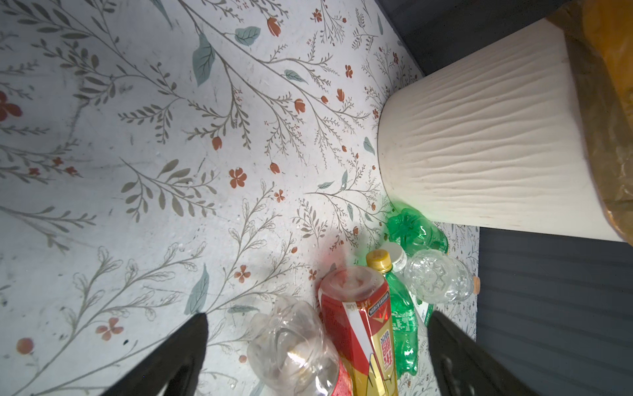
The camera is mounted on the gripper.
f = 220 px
How far does the camera sit from point (339, 289)?
Answer:
22.8 centimetres, roughly.
What's the front-to-back distance from point (389, 36) to point (529, 377), relative to the camera?
Answer:
About 23.1 centimetres.
how far point (172, 344) from point (125, 157)
Answer:
Close to 12.7 centimetres.
What distance is point (145, 249) from the camera at?
Answer:
Around 15.2 centimetres.
Distance from camera to point (256, 180) minus distance to point (172, 344): what is it?
Answer:
It's 13.4 centimetres deeper.
